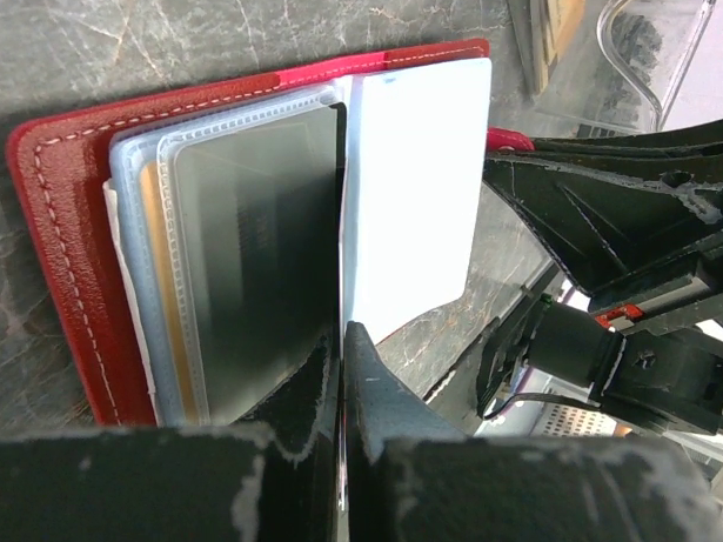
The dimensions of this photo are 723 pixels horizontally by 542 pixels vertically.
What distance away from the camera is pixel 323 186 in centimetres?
13.4

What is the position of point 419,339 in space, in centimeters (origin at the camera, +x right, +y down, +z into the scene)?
(2.9, 3.4, 25.5)

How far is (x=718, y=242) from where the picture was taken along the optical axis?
0.598 ft

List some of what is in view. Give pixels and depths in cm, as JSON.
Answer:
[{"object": "light blue card", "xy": [419, 187], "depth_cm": 16.8}, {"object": "orange card", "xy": [166, 293], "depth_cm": 9.9}, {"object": "open red card holder", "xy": [66, 258], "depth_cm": 8.5}, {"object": "dark card", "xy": [255, 258], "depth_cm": 11.8}]

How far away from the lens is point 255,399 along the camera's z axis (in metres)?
0.132

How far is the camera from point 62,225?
0.082 m

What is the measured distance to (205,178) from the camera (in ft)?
0.325

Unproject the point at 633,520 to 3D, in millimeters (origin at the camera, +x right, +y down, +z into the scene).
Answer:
(16, 15, 31)

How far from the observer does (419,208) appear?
17.3cm

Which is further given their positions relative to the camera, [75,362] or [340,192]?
[340,192]

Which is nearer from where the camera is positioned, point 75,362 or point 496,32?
point 75,362

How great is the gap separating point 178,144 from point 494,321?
1.033ft

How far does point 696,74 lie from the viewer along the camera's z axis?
22.16 inches

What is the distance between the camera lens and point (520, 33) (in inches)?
9.09

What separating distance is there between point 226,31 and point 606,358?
15.28 inches

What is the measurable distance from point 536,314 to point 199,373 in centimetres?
36.2

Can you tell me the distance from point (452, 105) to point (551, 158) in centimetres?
6.9

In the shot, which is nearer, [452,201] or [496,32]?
[452,201]
